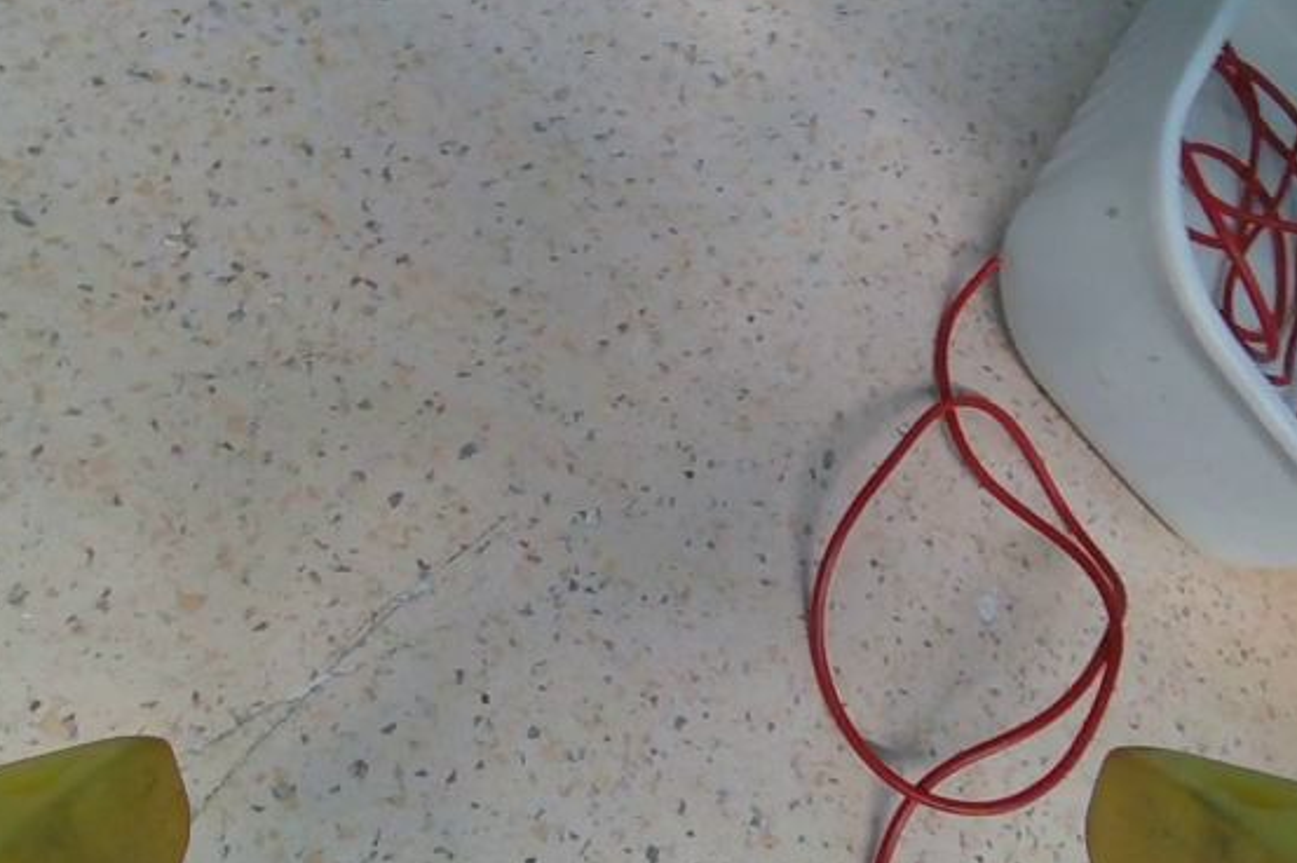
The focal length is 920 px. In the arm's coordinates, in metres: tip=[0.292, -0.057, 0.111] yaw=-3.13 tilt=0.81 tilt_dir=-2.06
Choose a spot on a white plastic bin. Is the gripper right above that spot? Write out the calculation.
White plastic bin: at (1119, 331)
Where the gripper would land: (412, 726)
Offset right in the picture ≈ 0.174 m
Offset up in the picture ≈ 0.098 m
Picture right, in the arm's axes = (cos(yaw), sin(yaw)) = (cos(-3.13), sin(-3.13)) = (-1.000, -0.012)
Picture up, in the arm's axes = (-sin(yaw), cos(yaw)) = (0.012, -1.000)
Move = offset right * picture right + offset up * picture up = 0.174 * (-1.000, -0.012) + 0.098 * (0.012, -1.000) = (-0.173, -0.100) m
Goal = tip + move = (0.292, -0.057) + (-0.173, -0.100) = (0.119, -0.157) m
Distance to move = sqrt((-0.173)^2 + (-0.100)^2) = 0.200 m
Lined up (within 0.02 m)? 0.200 >= 0.02, so no
